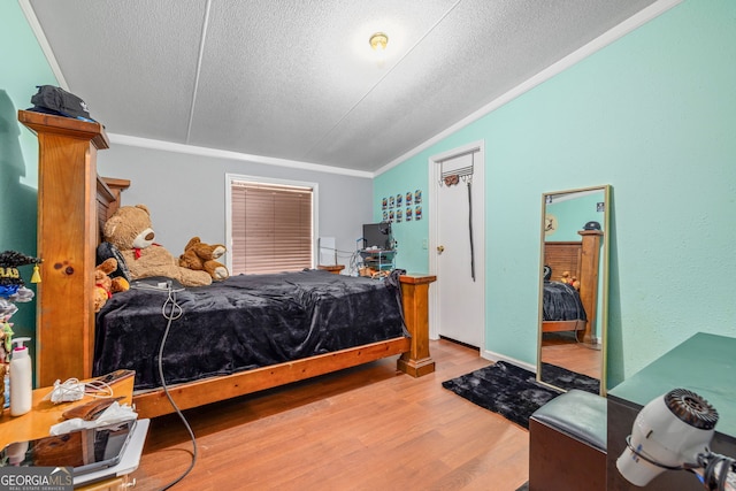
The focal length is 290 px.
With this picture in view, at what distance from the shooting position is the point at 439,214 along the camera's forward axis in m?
3.49

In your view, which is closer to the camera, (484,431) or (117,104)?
(484,431)

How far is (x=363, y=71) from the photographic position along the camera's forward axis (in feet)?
7.36

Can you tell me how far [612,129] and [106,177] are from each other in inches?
166

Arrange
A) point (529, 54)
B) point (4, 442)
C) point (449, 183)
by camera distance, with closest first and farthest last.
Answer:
point (4, 442) < point (529, 54) < point (449, 183)

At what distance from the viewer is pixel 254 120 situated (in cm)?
277

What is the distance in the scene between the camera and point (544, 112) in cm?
242

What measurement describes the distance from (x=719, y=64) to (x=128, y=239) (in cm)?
377

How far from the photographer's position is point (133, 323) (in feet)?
4.68

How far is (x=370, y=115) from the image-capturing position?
290cm

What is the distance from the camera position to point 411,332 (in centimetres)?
243

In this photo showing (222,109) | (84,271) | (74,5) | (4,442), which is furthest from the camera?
(222,109)

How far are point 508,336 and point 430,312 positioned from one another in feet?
3.31

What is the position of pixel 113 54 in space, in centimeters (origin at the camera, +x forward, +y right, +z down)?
(186, -162, -121)

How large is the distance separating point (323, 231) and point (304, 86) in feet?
6.80

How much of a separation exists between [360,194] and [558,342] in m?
3.10

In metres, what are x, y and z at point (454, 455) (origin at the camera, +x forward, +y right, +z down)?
(1.50, 0.44, 1.07)

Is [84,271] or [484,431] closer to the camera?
[84,271]

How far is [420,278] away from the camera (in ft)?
7.79

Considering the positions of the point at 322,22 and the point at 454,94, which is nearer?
the point at 322,22

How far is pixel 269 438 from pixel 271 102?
97.7 inches

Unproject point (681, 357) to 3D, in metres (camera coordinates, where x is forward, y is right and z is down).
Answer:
(1.11, 1.18, 0.42)

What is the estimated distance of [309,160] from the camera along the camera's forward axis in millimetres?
3879
